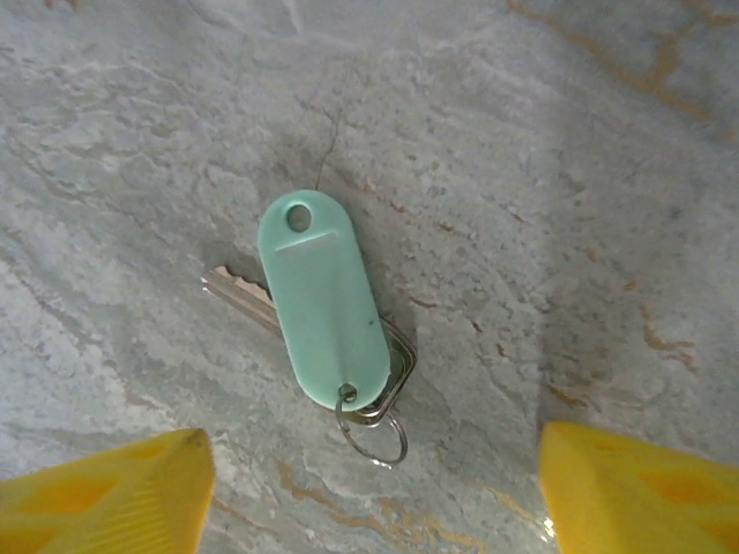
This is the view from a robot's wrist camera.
(1) In the approach direction, what's the distance between the fingertips and the key at pixel [327, 302]?
Solution: Approximately 1.6 centimeters.
(2) On which side, left or right, of the fingers is the key at pixel [327, 302]?
Solution: Left.
(3) vertical distance from gripper axis to the key at pixel [327, 302] (end-effector frame)?
Solution: Up by 2.6 centimeters.
